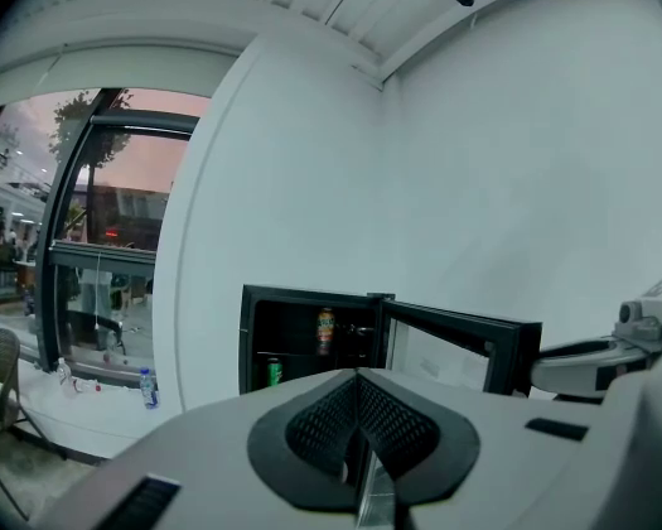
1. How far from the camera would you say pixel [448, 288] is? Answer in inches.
27.0 inches
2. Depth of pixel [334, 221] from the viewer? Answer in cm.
92.0 centimetres
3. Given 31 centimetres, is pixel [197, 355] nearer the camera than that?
No
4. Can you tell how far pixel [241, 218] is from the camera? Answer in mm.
748 millimetres
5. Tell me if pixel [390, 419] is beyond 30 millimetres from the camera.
Yes
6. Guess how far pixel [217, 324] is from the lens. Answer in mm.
686 millimetres
